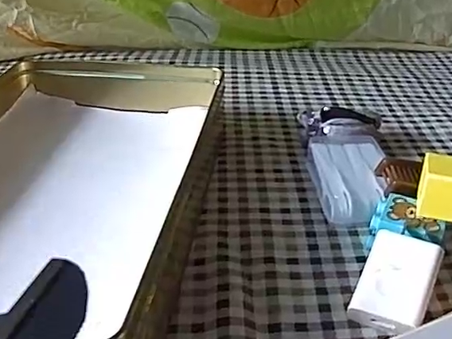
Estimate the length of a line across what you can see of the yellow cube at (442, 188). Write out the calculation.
True size: about 3.7 cm
Edge pixels: (437, 219), (448, 155)
Apparent size = sqrt((448 - 437)^2 + (219 - 155)^2) = 65 px
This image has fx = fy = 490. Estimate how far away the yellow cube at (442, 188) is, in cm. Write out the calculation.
Distance = focal length * true size / apparent size = 490 * 3.7 / 65 = 27.9 cm
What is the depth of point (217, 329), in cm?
22.1
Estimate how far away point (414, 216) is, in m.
0.271
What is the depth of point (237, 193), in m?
0.333
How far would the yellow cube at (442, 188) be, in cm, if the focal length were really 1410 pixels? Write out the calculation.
Distance = focal length * true size / apparent size = 1410 * 3.7 / 65 = 80.3 cm
